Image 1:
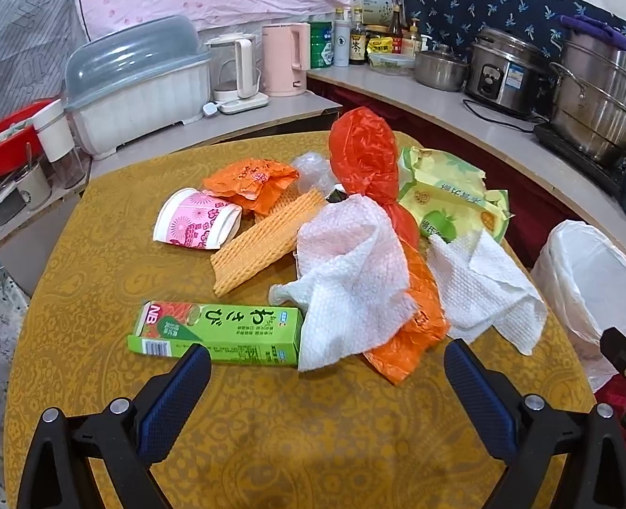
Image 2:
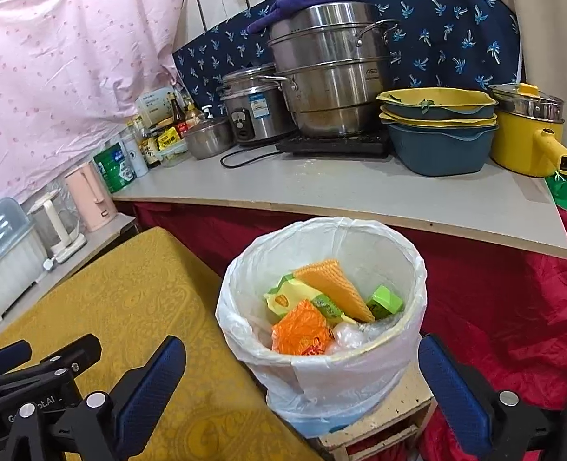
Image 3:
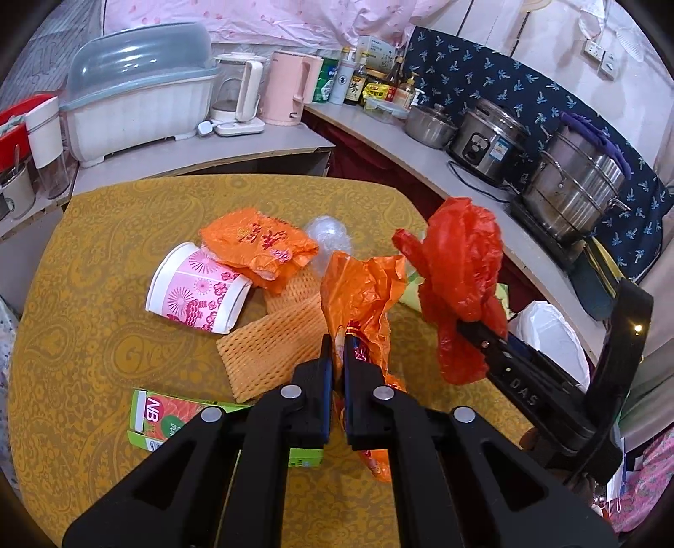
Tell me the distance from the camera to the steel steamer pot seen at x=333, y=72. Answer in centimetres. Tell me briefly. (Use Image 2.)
Around 52.9 cm.
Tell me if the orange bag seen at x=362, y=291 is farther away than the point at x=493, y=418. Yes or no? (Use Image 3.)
No.
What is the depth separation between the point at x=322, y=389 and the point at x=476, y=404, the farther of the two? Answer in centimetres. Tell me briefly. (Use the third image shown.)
By about 17.1 cm.
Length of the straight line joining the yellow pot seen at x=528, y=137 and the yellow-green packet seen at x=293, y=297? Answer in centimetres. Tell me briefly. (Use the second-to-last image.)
I'd say 50.5 cm.
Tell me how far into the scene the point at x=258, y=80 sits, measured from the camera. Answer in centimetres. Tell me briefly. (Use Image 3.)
Close to 47.7 cm.
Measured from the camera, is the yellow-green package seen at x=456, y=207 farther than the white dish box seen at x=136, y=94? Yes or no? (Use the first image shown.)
No.
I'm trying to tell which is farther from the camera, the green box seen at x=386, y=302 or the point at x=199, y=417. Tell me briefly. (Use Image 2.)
The green box seen at x=386, y=302 is the farther one.
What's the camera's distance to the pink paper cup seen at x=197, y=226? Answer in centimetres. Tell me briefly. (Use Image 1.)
It's 29.8 cm away.
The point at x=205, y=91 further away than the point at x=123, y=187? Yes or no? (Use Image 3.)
Yes.
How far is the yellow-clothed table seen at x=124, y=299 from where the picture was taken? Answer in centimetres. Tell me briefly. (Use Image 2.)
Maybe 43.5 cm.
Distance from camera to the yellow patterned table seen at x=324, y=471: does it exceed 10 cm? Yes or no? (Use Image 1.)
Yes.
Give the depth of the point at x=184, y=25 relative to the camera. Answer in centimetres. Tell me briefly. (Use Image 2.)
It's about 114.4 cm away.
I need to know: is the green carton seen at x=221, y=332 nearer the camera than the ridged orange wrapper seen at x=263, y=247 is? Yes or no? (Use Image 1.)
Yes.
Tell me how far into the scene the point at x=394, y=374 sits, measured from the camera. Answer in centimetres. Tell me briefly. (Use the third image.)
The depth is 25.2 cm.
